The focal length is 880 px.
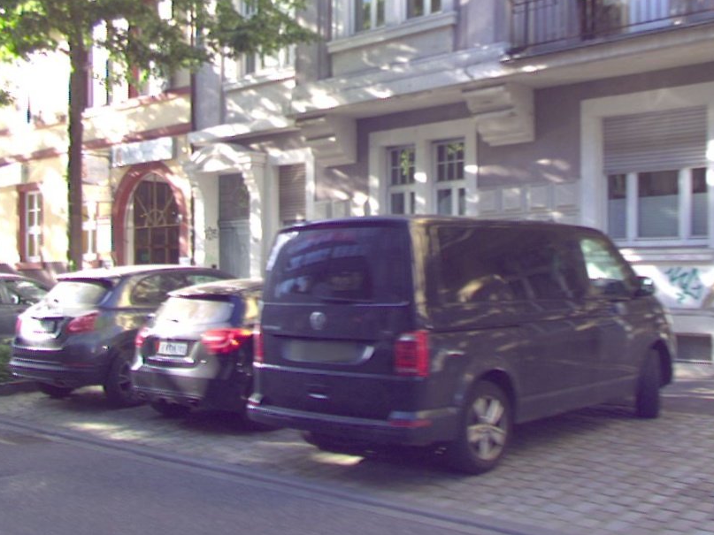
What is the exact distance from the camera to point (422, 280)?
6.16 m

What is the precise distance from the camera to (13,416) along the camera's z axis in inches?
404

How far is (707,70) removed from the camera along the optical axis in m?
11.7

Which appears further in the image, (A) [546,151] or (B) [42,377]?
(A) [546,151]

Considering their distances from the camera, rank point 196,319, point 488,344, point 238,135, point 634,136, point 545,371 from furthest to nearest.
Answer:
point 238,135
point 634,136
point 196,319
point 545,371
point 488,344

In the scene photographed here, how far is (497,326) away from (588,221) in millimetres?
6727

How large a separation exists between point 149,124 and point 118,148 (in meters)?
1.22

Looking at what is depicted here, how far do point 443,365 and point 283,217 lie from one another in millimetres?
11611

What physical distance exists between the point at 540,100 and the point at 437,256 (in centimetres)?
782

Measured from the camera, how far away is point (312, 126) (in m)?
15.6

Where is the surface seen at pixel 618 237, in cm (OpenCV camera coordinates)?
(376, -42, 1269)

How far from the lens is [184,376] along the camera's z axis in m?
8.41

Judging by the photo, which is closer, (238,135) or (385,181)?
(385,181)

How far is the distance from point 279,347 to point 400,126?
9034mm

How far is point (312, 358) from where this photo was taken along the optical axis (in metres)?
6.61

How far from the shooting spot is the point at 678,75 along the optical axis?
11994mm

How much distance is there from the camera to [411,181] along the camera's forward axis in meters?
16.9

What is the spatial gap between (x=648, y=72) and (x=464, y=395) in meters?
7.62

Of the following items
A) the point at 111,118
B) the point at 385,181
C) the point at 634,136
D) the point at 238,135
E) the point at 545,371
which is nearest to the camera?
the point at 545,371

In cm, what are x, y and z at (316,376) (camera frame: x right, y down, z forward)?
(-30, 78, 658)

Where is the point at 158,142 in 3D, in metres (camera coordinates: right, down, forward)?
(-4.48, -2.73, 19.94)

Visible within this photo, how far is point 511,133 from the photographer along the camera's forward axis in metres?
13.4

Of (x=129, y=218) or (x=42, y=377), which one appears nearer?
(x=42, y=377)
